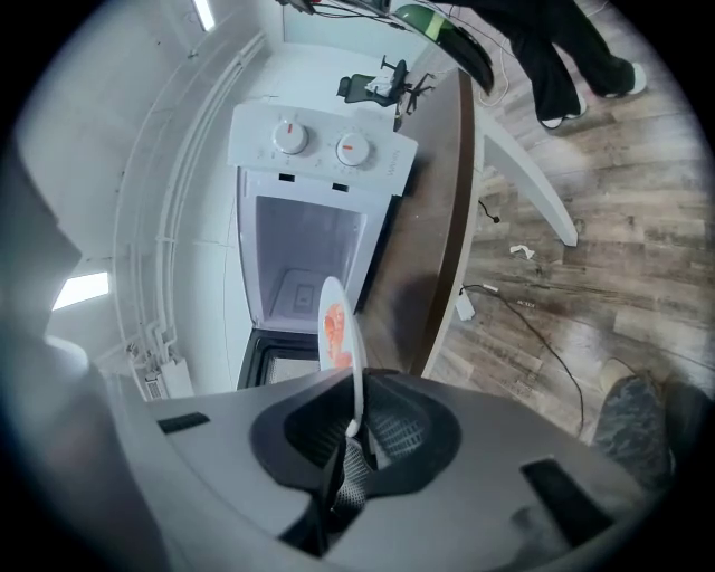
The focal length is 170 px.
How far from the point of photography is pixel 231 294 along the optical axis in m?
1.998

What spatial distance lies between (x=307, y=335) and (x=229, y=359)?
2.796 meters

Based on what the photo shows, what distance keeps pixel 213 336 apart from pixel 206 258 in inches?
45.81

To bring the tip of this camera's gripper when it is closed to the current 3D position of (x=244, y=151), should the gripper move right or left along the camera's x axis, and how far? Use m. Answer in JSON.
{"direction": "left", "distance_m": 0.134}

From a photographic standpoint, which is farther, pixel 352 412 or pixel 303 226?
pixel 303 226

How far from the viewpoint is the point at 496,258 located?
0.721m

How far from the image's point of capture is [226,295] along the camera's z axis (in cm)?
197.9

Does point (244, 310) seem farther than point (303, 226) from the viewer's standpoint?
Yes

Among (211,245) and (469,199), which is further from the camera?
(211,245)

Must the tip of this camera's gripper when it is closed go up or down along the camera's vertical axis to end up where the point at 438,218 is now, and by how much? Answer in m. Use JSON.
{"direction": "up", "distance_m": 0.123}

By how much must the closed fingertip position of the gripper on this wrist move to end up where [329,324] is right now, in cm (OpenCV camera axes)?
(-2.1, -1.5, 4.6)

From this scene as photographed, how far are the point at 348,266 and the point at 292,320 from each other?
0.192m

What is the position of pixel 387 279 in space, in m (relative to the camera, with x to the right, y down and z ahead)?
(0.046, -0.005, 0.272)

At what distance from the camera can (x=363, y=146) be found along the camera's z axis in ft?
0.526

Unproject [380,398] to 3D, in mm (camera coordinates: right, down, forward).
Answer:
(12, 66, 85)

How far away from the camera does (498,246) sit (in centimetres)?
71.1

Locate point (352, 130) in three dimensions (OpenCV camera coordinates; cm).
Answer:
(-0.8, -17.8, 15.6)

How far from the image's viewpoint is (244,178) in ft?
0.618

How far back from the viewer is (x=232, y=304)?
6.626 ft

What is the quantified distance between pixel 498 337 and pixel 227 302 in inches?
112.37

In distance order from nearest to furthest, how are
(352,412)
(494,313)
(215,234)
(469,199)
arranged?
(352,412)
(469,199)
(494,313)
(215,234)

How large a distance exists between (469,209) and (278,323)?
1.352ft

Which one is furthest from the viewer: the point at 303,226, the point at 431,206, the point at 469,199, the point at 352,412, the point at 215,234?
the point at 215,234

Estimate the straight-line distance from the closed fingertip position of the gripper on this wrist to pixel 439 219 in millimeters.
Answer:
162

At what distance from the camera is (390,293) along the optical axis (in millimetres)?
254

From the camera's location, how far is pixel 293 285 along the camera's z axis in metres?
0.518

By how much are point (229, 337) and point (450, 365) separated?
276.7 centimetres
